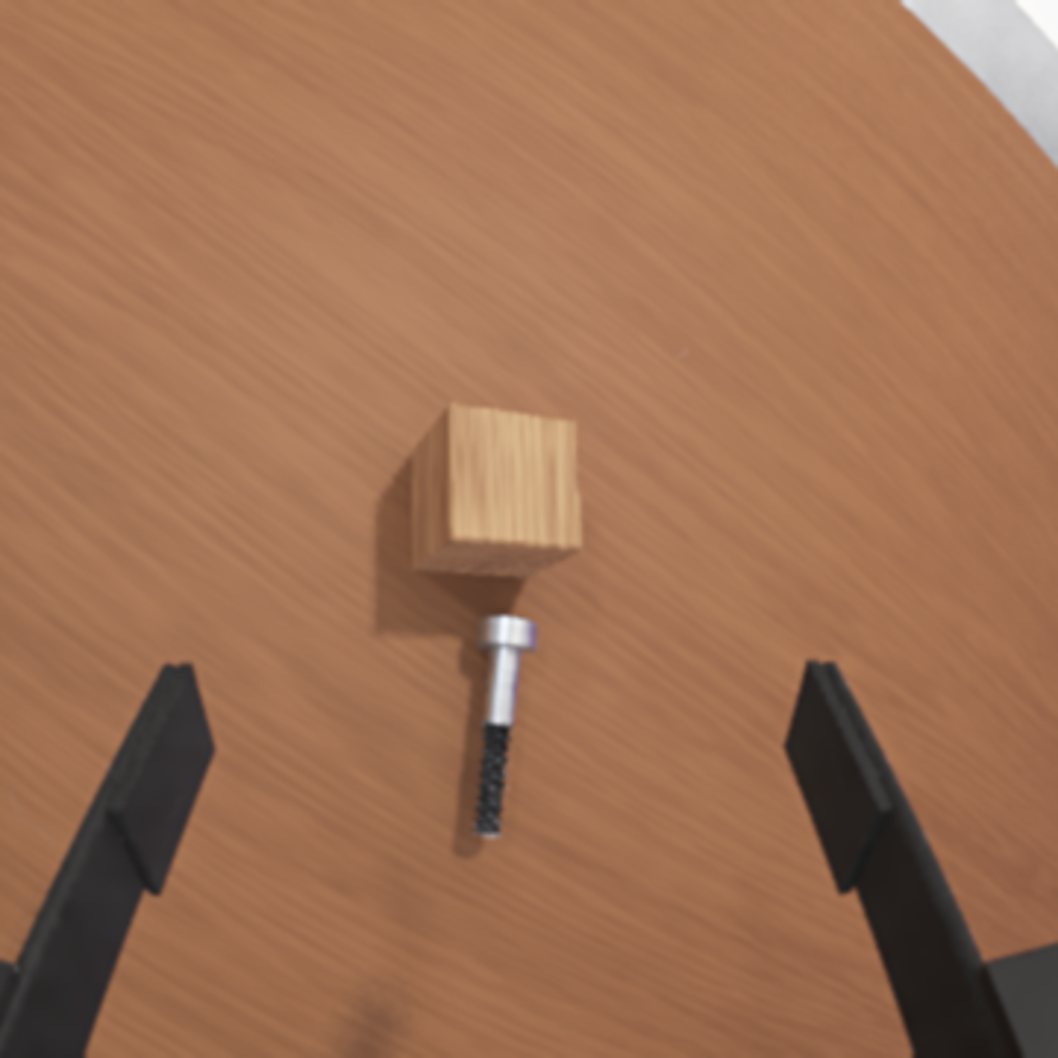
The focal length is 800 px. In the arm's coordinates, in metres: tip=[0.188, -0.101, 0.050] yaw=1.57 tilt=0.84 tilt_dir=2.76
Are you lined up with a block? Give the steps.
Block: at (495, 495)
Going straight down, the gripper lands at: (354, 729)
Error right in the image ≈ 0.029 m
Error up in the image ≈ 0.064 m
Image right, in the arm's axes = (cos(yaw), sin(yaw)) = (cos(1.57), sin(1.57)) = (0.001, 1.000)
Image up, in the arm's axes = (-sin(yaw), cos(yaw)) = (-1.000, 0.001)
Move = error right × image right + error up × image up = 0.029 × (0.001, 1.000) + 0.064 × (-1.000, 0.001) = (-0.064, 0.029) m
New position = tip + move = (0.188, -0.101) + (-0.064, 0.029) = (0.124, -0.072) m
Distance to move = √((-0.064)² + 0.029²) = 0.070 m
Lined up (within 0.02 m)? 0.070 ≥ 0.02, so no
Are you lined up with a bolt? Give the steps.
Bolt: at (501, 709)
Going straight down, the gripper lands at: (354, 729)
Error right in the image ≈ 0.041 m
Error up in the image ≈ 0.006 m
Image right, in the arm's axes = (cos(yaw), sin(yaw)) = (cos(1.57), sin(1.57)) = (0.001, 1.000)
Image up, in the arm's axes = (-sin(yaw), cos(yaw)) = (-1.000, 0.001)
Move = error right × image right + error up × image up = 0.041 × (0.001, 1.000) + 0.006 × (-1.000, 0.001) = (-0.006, 0.041) m
New position = tip + move = (0.188, -0.101) + (-0.006, 0.041) = (0.182, -0.060) m
Distance to move = √((-0.006)² + 0.041²) = 0.041 m
Lined up (within 0.02 m)? 0.041 ≥ 0.02, so no
